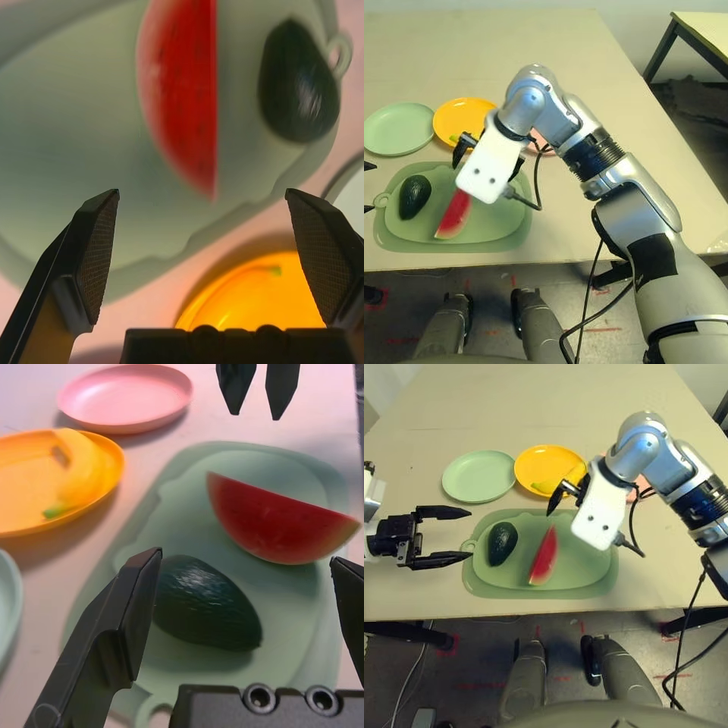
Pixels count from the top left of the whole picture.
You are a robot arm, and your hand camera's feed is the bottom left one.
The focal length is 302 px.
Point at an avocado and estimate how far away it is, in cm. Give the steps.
Pixel: (206, 603)
Edges: (202, 645), (217, 571)
Size in pixels = √((217 - 202)² + (645 - 571)²) = 76 px
Physical size ≈ 4.8 cm
Depth = focal length × physical size / size in pixels = 302 × 4.8 / 76 = 19.1 cm
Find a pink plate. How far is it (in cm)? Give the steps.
Pixel: (127, 395)
Edges: (57, 399), (190, 399)
Size in pixels = 190 - 57 = 133 px
Physical size ≈ 19.1 cm
Depth = focal length × physical size / size in pixels = 302 × 19.1 / 133 = 43.4 cm
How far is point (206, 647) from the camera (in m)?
0.21
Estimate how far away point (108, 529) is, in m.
0.30
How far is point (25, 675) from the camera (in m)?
0.21
